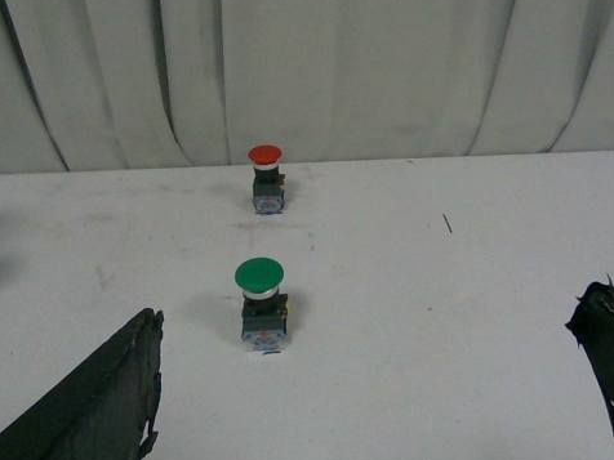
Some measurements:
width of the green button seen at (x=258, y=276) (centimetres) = 4
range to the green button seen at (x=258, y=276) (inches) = 16
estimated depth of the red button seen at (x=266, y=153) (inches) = 23
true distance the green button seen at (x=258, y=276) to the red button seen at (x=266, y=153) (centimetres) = 22
